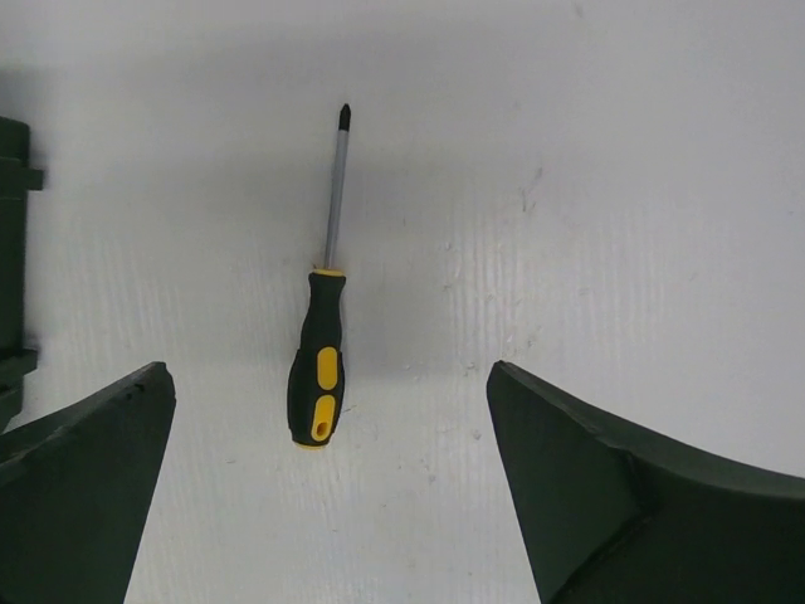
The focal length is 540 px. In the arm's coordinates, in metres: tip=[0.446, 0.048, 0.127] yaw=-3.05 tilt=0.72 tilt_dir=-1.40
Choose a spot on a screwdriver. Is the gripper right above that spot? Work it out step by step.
Screwdriver: at (315, 380)
Where the gripper would land: (349, 305)
Error right in the image ~ -0.015 m
Error up in the image ~ -0.031 m
Image right, in the arm's axes = (cos(yaw), sin(yaw)) = (cos(-3.05), sin(-3.05)) = (-0.996, -0.091)
Image up, in the arm's axes = (-sin(yaw), cos(yaw)) = (0.091, -0.996)
Move = error right * image right + error up * image up = -0.015 * (-0.996, -0.091) + (-0.031) * (0.091, -0.996) = (0.012, 0.032) m
New position = tip + move = (0.446, 0.048) + (0.012, 0.032) = (0.458, 0.080) m
Distance to move = sqrt(0.012**2 + 0.032**2) = 0.034 m
Lined up (within 0.02 m)? 0.034 >= 0.02, so no
